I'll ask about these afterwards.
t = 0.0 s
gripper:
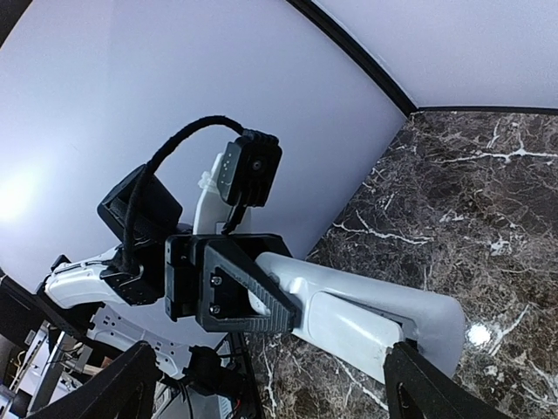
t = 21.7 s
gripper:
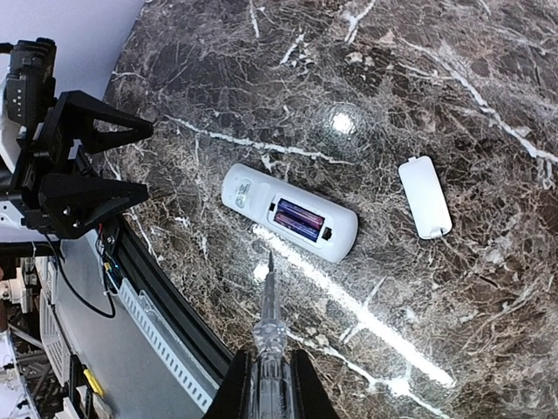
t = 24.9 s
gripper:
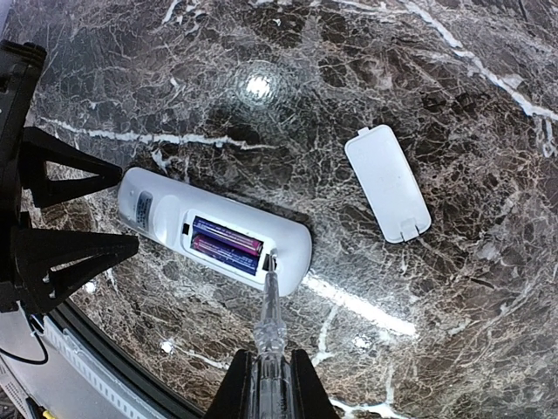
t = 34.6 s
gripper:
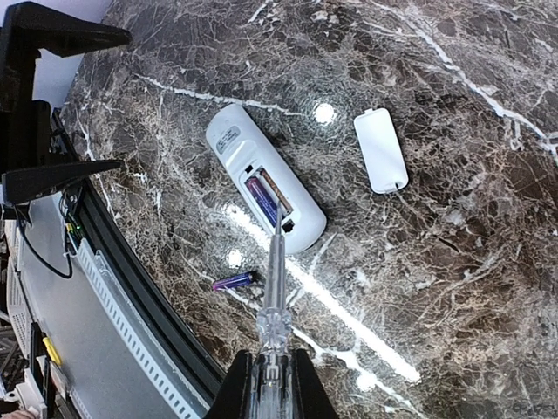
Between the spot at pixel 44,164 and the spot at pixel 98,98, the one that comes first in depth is the spot at pixel 44,164.
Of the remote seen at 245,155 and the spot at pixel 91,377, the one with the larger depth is the spot at pixel 91,377.
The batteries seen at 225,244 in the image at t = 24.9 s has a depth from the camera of 169 millimeters.
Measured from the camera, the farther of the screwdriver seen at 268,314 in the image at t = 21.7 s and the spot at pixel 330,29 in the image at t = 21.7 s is the spot at pixel 330,29 in the image at t = 21.7 s.
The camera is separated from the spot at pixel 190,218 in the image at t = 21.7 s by 353 millimeters.
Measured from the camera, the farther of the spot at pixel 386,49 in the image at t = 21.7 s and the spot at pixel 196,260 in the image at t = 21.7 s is the spot at pixel 196,260 in the image at t = 21.7 s.
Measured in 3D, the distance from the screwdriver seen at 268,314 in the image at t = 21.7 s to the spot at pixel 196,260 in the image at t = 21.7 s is 254 millimeters.
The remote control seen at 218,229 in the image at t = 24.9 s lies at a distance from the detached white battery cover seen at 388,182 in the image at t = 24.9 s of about 97 millimeters.
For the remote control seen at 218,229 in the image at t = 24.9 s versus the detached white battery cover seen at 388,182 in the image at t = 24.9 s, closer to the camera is the detached white battery cover.
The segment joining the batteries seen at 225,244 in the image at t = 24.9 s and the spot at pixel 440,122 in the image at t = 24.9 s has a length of 137 millimeters.
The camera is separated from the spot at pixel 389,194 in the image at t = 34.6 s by 200 millimeters.
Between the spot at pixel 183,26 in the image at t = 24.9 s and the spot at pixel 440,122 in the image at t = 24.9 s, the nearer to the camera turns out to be the spot at pixel 440,122 in the image at t = 24.9 s.
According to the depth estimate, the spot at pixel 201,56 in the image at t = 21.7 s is 352 millimeters from the camera.
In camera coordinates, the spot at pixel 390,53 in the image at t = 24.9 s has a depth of 138 millimeters.
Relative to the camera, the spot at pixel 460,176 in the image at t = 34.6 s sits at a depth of 175 millimeters.
